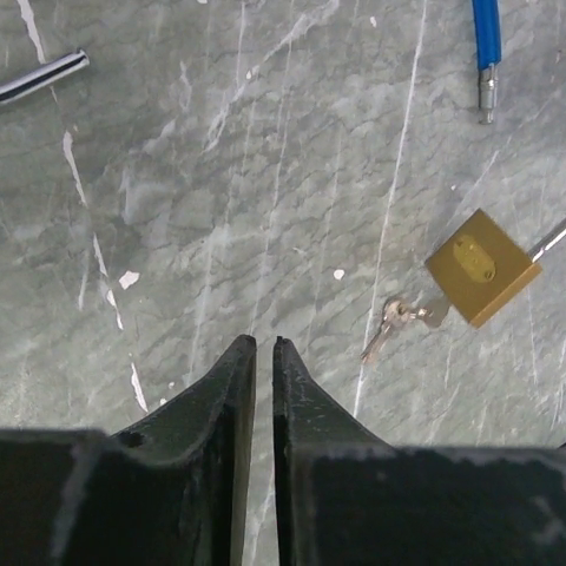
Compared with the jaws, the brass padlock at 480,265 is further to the right in the image.
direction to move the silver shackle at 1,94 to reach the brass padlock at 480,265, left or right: right
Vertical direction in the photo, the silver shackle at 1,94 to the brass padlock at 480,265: down.
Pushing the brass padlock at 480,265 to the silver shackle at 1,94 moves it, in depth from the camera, closer
